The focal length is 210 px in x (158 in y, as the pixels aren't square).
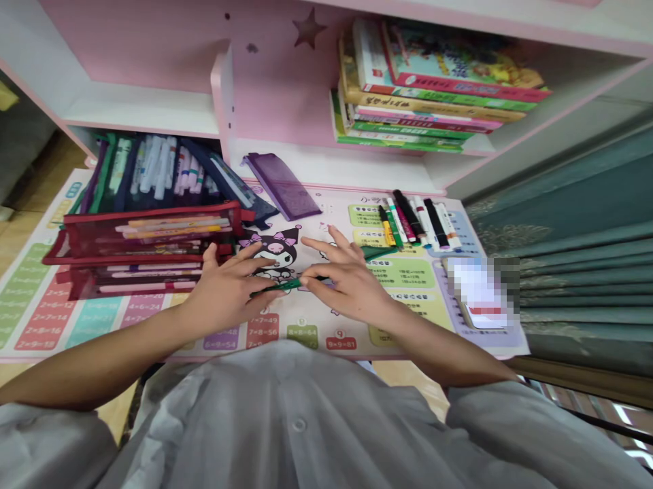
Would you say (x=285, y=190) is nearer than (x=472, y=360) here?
No

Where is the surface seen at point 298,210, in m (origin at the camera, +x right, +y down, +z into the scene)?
(-0.058, -0.088, 0.412)

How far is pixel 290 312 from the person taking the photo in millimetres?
325

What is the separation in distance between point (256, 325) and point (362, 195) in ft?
1.31

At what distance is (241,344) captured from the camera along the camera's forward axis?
0.913ft

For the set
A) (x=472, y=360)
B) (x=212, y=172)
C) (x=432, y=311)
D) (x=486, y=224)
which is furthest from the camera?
(x=486, y=224)

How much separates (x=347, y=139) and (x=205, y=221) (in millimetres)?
279

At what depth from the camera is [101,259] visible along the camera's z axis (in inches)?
8.32

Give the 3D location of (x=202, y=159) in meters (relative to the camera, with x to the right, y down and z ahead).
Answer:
(-0.210, -0.195, 0.319)

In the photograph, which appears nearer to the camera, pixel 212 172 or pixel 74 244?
pixel 74 244

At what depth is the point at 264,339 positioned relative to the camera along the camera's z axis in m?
0.29

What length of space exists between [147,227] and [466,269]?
54.2 centimetres

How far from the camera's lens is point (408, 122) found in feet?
1.11

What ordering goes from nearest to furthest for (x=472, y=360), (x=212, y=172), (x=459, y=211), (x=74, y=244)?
(x=74, y=244) < (x=472, y=360) < (x=212, y=172) < (x=459, y=211)

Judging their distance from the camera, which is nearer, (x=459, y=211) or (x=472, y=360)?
(x=472, y=360)

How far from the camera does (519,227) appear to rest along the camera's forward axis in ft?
3.54

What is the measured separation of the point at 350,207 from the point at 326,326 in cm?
30.2

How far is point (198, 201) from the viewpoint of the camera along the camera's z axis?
0.32 m

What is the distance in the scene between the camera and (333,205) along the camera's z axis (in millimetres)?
452

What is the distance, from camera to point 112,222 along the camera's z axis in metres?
0.23

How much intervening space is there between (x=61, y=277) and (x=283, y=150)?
1.702ft

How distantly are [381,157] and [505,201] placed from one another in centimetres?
64.5

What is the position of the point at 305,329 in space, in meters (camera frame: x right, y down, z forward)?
(-0.034, 0.172, 0.323)
